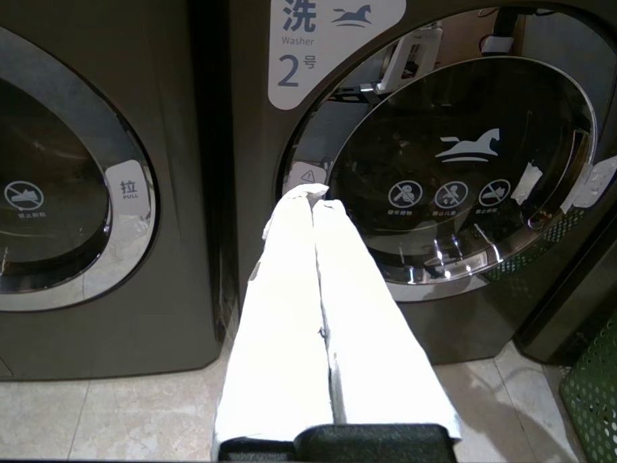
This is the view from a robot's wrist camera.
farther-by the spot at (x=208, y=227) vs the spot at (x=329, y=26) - 27 cm
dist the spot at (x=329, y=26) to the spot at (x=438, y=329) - 73 cm
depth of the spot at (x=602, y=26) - 58 cm
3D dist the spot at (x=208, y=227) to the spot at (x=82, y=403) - 57 cm
